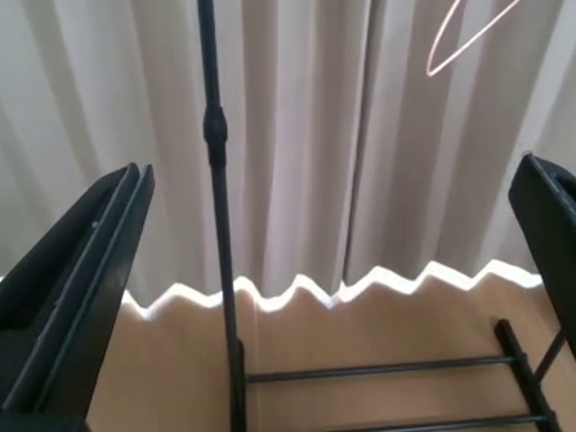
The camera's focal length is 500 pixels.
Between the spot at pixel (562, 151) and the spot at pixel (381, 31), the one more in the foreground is the spot at pixel (381, 31).
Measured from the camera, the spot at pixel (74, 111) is 1.08 m away.
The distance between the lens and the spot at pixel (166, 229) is 1.33 m.
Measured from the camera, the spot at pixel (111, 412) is 1.26 m away.
